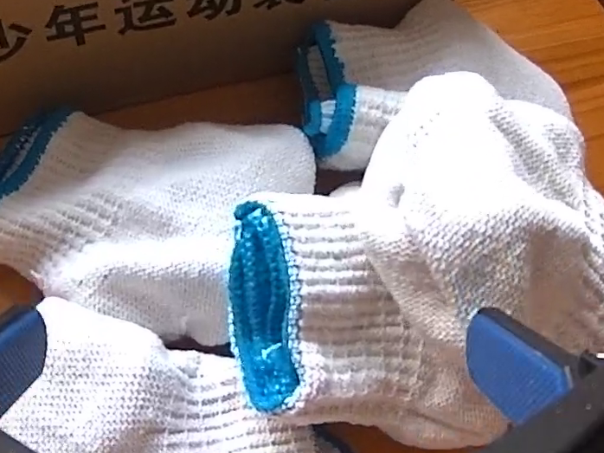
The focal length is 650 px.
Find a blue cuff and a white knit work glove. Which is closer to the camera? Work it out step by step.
Blue cuff: at (262, 289), depth ≈ 18.3 cm
White knit work glove: at (118, 219), depth ≈ 21.1 cm
Depths: 18.3 < 21.1
Closer to the camera: blue cuff
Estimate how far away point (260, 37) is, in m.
0.280
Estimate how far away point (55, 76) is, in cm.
25.8
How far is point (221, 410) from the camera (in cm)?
18.5
